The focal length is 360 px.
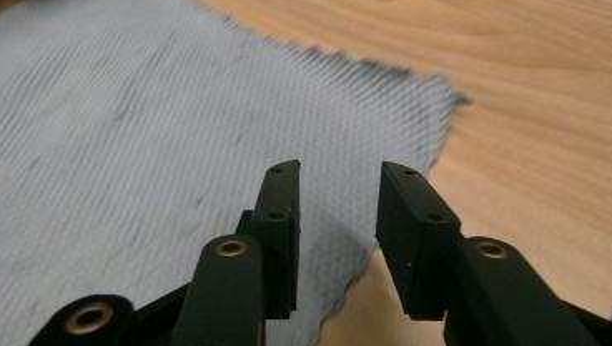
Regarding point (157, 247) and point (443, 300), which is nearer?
point (443, 300)

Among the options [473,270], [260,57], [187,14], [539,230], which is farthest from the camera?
[187,14]

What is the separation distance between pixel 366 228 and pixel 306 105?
0.197 feet

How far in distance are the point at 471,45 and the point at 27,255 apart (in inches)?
7.84

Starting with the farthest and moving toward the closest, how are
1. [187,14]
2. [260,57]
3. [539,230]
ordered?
[187,14] > [260,57] > [539,230]

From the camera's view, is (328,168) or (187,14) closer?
(328,168)

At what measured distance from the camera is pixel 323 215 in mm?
127

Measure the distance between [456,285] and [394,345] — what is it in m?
0.045

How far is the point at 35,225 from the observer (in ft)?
0.428

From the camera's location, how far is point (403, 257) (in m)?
0.080

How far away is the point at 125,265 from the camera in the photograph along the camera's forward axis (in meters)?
0.121

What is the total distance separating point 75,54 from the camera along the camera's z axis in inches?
7.16

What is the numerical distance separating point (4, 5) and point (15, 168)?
0.130 m

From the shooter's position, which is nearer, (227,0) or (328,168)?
(328,168)

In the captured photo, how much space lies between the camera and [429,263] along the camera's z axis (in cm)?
7.3

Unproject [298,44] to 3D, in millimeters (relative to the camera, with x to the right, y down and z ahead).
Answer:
(-4, -62, 176)

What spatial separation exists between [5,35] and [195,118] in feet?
0.430

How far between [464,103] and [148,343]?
0.140 metres

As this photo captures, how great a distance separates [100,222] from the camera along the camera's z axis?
12.9 cm

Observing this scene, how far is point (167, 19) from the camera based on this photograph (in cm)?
19.3

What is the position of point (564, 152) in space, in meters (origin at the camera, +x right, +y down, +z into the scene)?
(0.097, -0.008, 0.133)

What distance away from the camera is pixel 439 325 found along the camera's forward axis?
0.106 meters

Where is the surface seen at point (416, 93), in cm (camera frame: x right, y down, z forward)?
(4.6, -3.3, 14.9)
